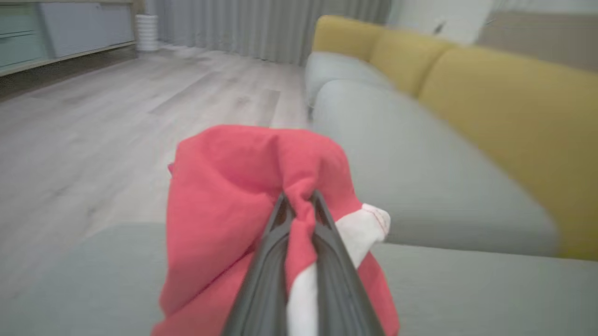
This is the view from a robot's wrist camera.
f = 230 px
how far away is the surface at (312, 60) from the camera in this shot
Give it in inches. 77.2
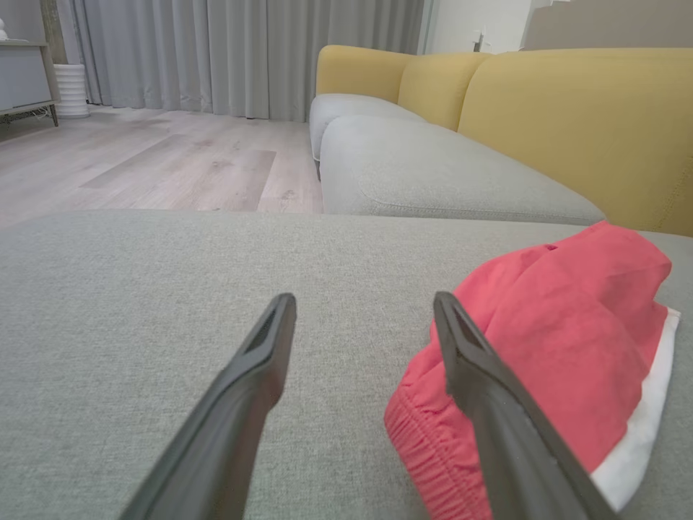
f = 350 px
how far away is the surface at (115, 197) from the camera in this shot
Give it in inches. 55.6
